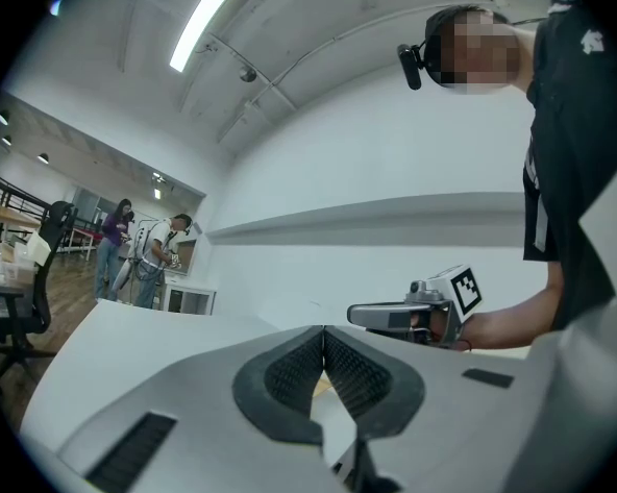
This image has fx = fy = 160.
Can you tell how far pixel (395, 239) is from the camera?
Depth: 68.4 cm.

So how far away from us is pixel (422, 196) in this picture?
Somewhere near 50.9 cm.

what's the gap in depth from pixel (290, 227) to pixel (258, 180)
Looks like 31.7 cm.

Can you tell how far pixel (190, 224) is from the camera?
Close to 182.5 cm.

